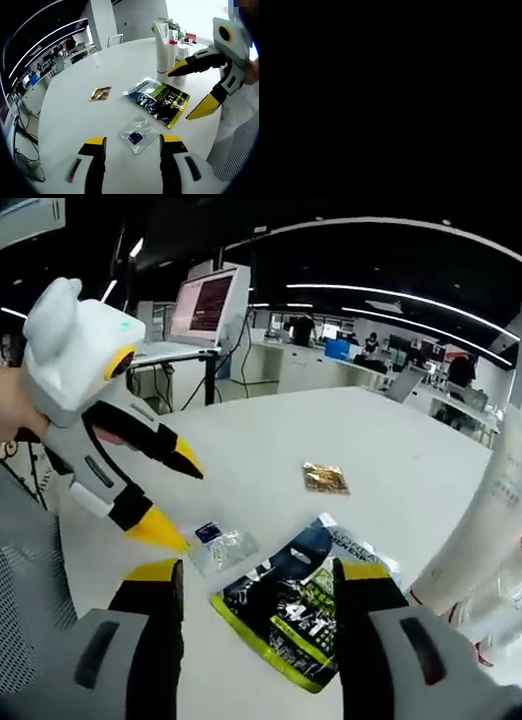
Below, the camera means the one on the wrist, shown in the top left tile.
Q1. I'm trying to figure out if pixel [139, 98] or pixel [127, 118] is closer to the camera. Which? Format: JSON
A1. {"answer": "pixel [127, 118]"}

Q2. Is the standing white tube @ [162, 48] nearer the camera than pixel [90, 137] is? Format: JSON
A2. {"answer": false}

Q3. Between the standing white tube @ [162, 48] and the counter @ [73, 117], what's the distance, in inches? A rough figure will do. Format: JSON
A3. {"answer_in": 13}

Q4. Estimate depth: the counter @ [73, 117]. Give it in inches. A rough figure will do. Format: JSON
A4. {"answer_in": 9}

